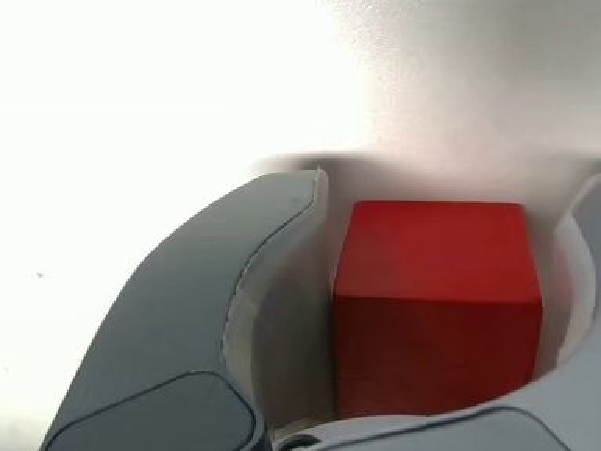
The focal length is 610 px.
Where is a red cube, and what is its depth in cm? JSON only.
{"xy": [434, 301], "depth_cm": 11.3}
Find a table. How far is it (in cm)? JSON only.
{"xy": [61, 61], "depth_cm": 14.5}
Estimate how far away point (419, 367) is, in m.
0.121
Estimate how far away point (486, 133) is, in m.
0.137
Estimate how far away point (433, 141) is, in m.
0.140
